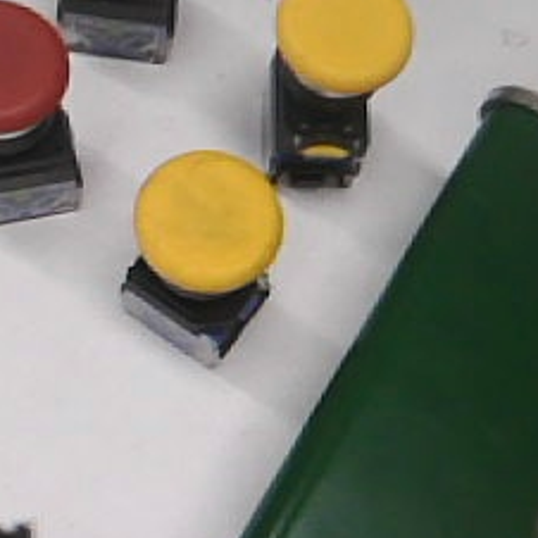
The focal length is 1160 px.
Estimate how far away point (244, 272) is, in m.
0.291
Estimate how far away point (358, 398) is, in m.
0.292
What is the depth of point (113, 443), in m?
0.348
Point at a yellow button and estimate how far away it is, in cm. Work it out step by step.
Pixel: (343, 22)
Edge pixels: (277, 29), (413, 29)
Size in the image = 413 - 277 = 136 px
True size ~ 3.7 cm
Depth = focal length * true size / size in the image = 1160 * 3.7 / 136 = 31.6 cm
